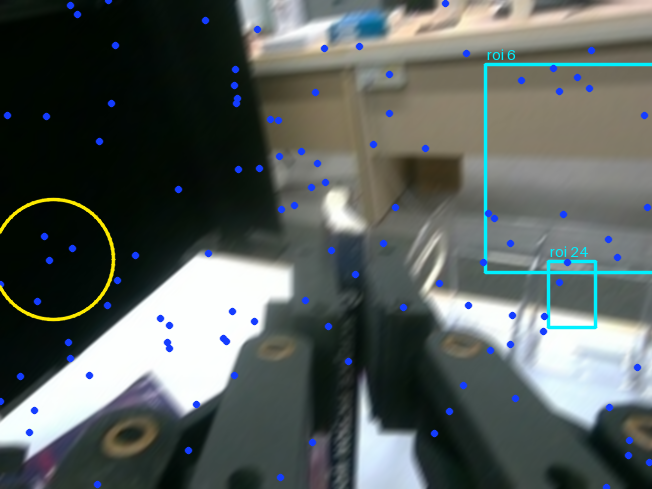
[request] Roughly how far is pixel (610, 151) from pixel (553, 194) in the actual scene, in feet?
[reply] 1.7 feet.
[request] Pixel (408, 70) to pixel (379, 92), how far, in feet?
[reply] 0.4 feet.
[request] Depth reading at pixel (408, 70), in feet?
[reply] 4.9 feet.
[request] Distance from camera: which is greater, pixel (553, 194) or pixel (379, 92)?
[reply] Pixel (553, 194).
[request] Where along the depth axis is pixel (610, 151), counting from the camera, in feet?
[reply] 4.5 feet.
